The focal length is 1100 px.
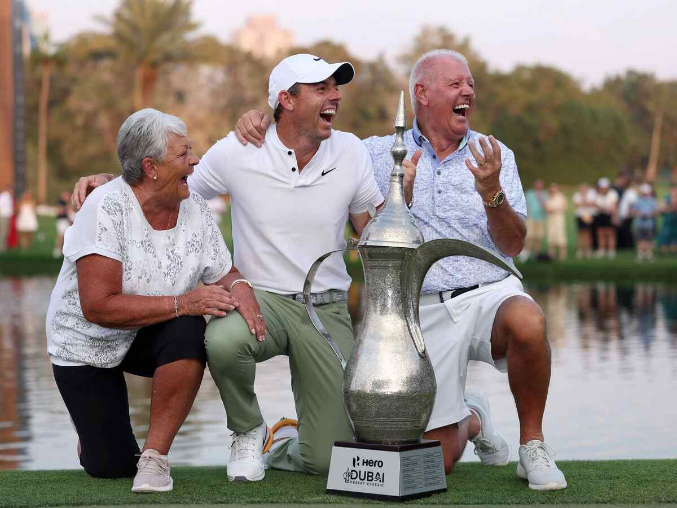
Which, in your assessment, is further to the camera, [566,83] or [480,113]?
[566,83]

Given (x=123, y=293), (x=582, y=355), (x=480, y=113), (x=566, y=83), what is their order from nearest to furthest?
(x=123, y=293)
(x=582, y=355)
(x=480, y=113)
(x=566, y=83)

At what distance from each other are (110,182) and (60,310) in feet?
1.73

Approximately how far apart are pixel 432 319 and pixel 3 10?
127 feet

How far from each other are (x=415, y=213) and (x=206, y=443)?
2342 mm

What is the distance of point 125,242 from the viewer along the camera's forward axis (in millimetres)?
4070

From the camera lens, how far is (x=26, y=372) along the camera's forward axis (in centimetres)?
945

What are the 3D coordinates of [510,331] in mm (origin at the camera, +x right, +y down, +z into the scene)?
(650, 291, 4152)

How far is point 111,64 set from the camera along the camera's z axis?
55094 millimetres

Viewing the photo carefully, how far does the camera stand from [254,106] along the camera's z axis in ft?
196

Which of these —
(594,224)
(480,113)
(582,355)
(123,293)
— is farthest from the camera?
(480,113)

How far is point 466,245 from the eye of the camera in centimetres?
386

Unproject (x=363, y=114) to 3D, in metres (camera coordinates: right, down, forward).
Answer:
(1.32, -7.51, 59.00)

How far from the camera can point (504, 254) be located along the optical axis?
457 cm

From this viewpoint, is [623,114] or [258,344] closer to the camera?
[258,344]

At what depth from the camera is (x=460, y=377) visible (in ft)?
15.3

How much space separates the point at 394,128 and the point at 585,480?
1497mm

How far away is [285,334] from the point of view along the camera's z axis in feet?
14.8

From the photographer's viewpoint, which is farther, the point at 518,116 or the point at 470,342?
the point at 518,116

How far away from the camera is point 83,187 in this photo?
445 cm

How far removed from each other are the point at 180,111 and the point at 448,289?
178 ft

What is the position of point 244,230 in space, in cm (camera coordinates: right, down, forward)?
(-40, -10, 464)

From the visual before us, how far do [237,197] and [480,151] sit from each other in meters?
1.16
